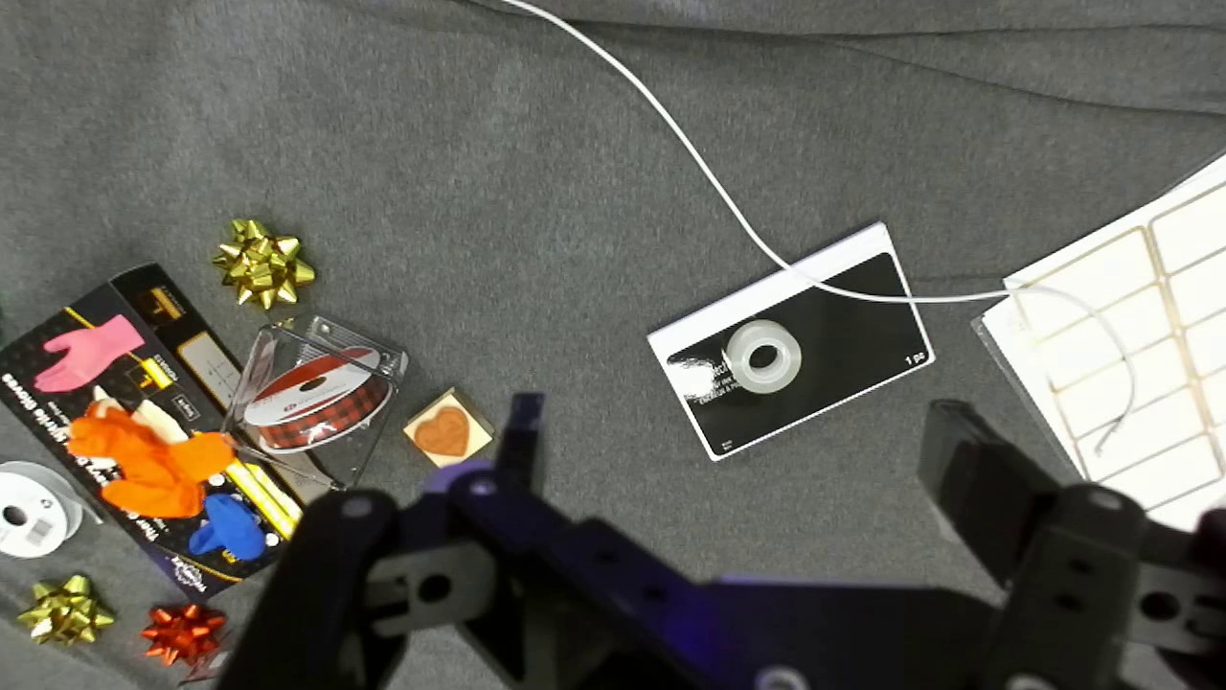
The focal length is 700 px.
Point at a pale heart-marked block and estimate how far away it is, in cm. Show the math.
Pixel: (449, 432)
Edges: (428, 406), (469, 458)
Apparent span = √((469 - 428)² + (458 - 406)²) = 66 px
Physical span ≈ 5.3 cm
Distance from the camera = focal length × physical span / apparent span = 700 × 5.3 / 66 = 56.2 cm
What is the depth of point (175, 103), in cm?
49.5
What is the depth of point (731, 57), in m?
0.489
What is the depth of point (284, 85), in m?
0.493
